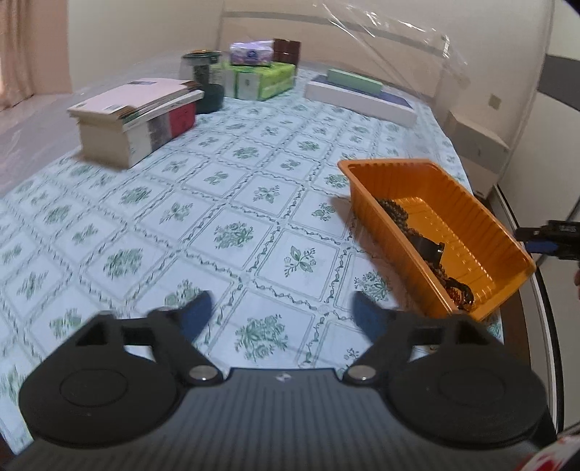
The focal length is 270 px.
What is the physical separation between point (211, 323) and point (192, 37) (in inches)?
72.30

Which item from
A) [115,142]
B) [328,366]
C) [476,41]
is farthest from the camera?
[476,41]

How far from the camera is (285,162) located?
45.8 centimetres

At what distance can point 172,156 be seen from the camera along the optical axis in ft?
1.431

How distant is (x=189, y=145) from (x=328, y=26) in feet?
4.908

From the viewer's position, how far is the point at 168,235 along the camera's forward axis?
11.71 inches

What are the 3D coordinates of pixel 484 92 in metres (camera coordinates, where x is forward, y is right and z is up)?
(1.224, 1.323, 0.900)

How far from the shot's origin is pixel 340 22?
1.295 m

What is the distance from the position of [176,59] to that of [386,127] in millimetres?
1397

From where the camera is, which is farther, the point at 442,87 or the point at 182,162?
the point at 442,87

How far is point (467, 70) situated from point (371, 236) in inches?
66.86

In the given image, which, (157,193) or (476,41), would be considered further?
(476,41)

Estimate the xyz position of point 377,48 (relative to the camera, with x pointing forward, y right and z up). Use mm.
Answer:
(1309, 580, 1113)

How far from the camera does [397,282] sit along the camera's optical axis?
28.4 cm

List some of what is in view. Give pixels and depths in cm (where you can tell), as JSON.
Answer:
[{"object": "black watch", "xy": [430, 250], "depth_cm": 26.5}, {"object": "orange ribbed plastic tray", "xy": [482, 221], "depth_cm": 31.9}, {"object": "long white flat box", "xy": [359, 103], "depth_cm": 72.1}, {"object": "dark green jar", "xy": [205, 83]}, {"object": "green-and-white floral bedsheet", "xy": [218, 203], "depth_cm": 35.2}]

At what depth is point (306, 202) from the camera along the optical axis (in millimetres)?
375

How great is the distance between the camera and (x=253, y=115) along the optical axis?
0.599 meters

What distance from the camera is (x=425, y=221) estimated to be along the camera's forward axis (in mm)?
381
